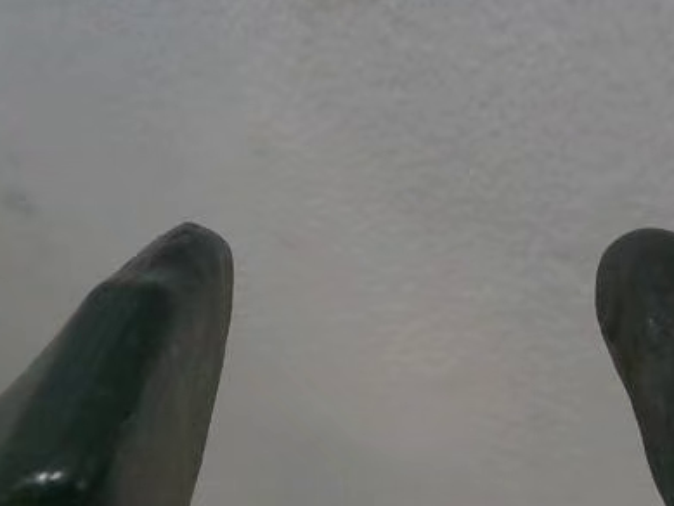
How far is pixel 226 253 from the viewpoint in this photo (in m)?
0.10

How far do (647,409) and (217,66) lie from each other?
203 mm

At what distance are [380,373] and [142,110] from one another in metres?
0.15

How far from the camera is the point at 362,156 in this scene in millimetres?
236

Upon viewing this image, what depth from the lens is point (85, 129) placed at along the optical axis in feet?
1.06

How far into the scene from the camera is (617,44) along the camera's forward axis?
168mm

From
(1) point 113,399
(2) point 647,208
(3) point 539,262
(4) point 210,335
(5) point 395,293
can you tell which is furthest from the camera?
(5) point 395,293

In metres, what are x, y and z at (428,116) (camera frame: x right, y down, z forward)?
(0.028, -0.042, 0.212)

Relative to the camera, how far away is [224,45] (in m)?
0.24

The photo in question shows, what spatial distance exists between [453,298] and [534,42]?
0.330 ft

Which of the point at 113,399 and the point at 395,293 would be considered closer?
the point at 113,399

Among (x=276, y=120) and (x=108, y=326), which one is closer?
(x=108, y=326)

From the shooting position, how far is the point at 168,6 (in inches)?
9.74

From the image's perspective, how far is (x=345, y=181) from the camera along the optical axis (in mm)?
247

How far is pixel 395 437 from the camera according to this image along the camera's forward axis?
0.32m

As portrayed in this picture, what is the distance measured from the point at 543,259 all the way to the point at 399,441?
0.14 metres

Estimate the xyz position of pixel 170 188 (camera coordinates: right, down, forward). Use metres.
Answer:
(-0.073, -0.029, 0.311)

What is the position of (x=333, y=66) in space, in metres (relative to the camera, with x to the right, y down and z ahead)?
(-0.001, -0.059, 0.221)

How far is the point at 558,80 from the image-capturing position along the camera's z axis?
182mm

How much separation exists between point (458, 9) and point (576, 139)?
48 millimetres

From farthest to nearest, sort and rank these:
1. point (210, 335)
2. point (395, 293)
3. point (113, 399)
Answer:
point (395, 293) → point (210, 335) → point (113, 399)

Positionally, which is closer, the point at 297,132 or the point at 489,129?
the point at 489,129

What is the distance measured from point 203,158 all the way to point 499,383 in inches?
5.75
